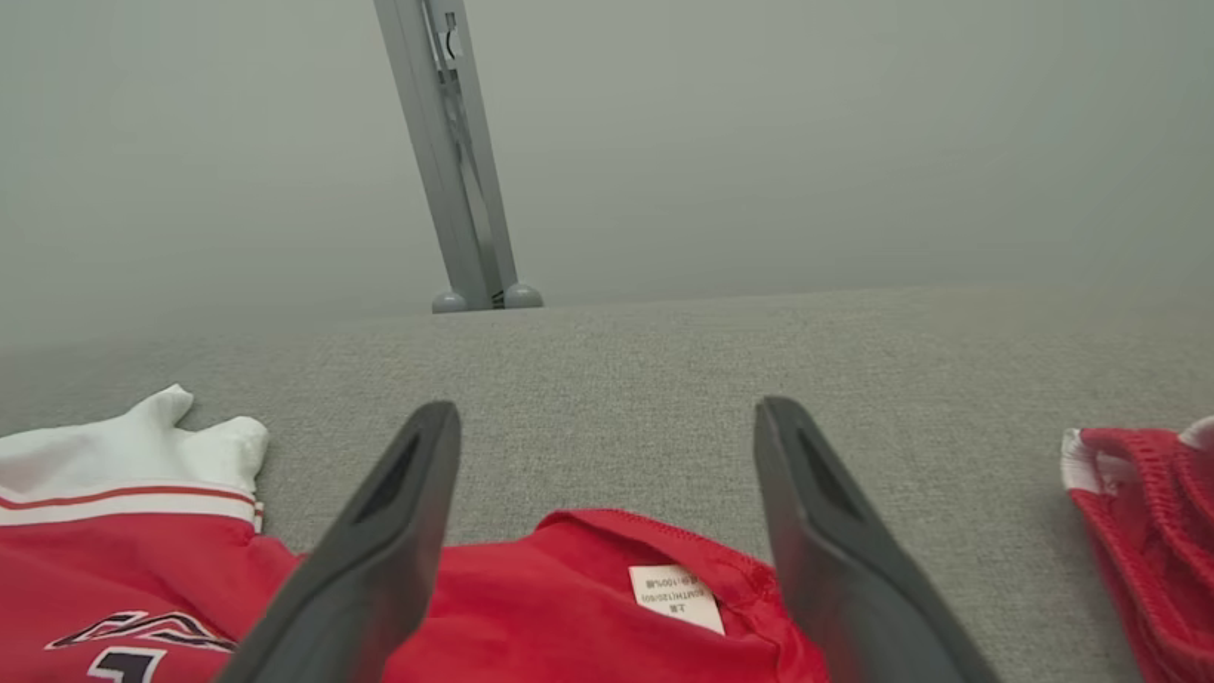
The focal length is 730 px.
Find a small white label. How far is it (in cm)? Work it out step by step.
Location: (666, 588)
Edges: (630, 575), (717, 606)
Size in pixels = sqrt((717 - 630)^2 + (606 - 575)^2) = 92 px
Real size: about 2.9 cm
Distance = focal length * real size / size in pixels = 730 * 2.9 / 92 = 23.0 cm
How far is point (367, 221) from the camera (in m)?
0.73
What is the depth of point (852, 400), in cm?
32.8
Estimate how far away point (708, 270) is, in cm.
72.6
